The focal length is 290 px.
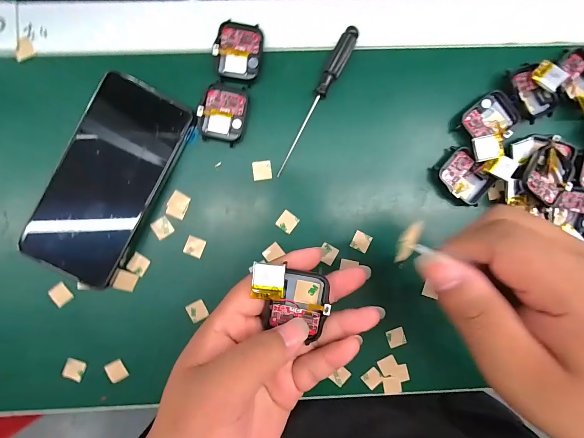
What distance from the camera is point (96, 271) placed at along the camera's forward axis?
234mm

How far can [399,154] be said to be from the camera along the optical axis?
0.865 ft

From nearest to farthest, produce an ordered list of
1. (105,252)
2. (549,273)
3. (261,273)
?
(549,273)
(261,273)
(105,252)

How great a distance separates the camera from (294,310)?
7.27 inches

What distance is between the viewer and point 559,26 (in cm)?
72.3

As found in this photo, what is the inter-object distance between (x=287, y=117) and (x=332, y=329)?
169 mm

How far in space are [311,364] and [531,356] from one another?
11.2 centimetres

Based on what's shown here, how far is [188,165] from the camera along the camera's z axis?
0.246 m

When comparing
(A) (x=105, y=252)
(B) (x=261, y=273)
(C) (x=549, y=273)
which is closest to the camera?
(C) (x=549, y=273)

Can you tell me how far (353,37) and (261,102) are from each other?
8.9 centimetres

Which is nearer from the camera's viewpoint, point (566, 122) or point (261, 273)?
point (261, 273)

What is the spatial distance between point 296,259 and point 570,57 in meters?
0.285

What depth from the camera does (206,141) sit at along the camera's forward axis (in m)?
0.243

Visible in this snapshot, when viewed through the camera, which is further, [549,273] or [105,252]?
[105,252]

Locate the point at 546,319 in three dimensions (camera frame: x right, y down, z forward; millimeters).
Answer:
(109, 43, 126)

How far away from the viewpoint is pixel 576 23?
704 millimetres

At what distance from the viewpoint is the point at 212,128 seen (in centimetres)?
24.1

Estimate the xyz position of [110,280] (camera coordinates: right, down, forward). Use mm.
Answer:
(-146, 49, 237)

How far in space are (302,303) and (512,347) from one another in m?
0.106

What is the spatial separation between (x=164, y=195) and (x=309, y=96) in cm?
14.7

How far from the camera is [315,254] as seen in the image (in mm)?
195

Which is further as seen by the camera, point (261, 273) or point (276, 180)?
point (276, 180)

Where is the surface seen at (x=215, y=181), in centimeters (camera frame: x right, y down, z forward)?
(-6.5, -3.2, 24.9)
